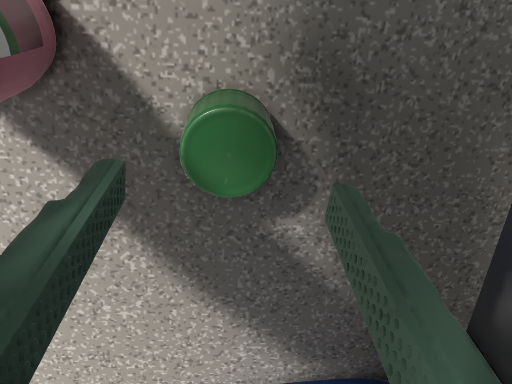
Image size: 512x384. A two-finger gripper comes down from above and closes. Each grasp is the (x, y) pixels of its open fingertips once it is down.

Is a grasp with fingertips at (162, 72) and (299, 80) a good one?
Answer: No

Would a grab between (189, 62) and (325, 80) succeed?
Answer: No

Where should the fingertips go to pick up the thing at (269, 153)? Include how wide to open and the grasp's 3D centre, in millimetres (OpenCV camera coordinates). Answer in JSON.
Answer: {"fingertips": [[164, 133], [293, 139]], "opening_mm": 70, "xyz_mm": [-14, -30, 229]}

